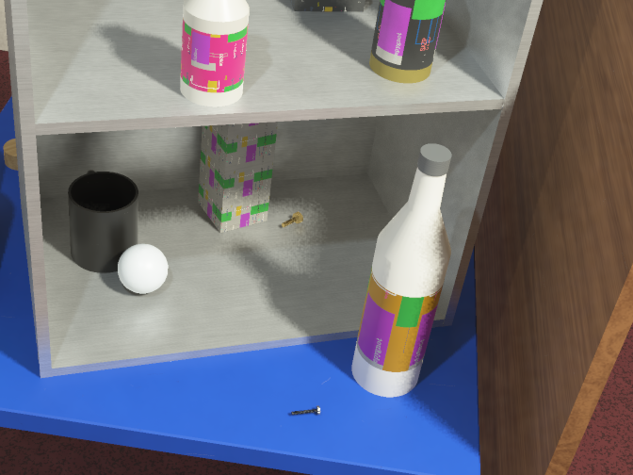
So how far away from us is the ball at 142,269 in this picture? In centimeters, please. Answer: 114.1
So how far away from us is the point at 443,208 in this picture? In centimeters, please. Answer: 117.9
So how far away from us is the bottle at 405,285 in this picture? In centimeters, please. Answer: 101.1
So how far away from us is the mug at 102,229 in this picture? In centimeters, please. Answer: 115.6
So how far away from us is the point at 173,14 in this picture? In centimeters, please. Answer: 106.2
